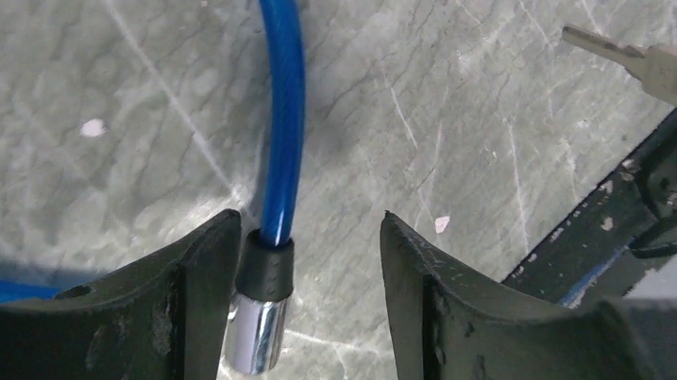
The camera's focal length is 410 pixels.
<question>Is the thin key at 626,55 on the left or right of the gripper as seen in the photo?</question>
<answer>right</answer>
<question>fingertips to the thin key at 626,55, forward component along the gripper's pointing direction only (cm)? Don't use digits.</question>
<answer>one centimetre</answer>
